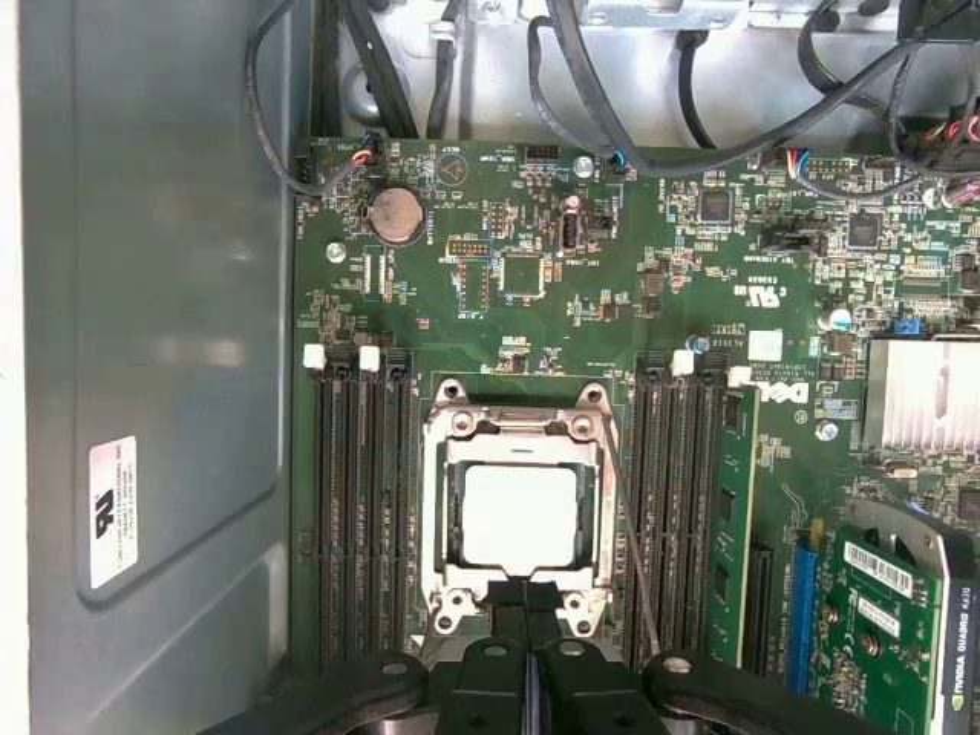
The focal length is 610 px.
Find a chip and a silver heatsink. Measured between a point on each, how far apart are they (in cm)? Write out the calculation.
Chip: at (715, 199), depth ≈ 23.6 cm
Silver heatsink: at (924, 383), depth ≈ 23.0 cm
Difference in the image plane ≈ 10.6 cm
Depth difference = 23.6 - 23.0 = 0.6 cm
Total distance = sqrt(difference in the image plane^2 + depth difference^2) = sqrt(10.6^2 + 0.6^2) = 10.6 cm
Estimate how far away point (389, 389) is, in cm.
24.0
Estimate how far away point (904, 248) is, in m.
0.237
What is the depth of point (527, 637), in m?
0.123
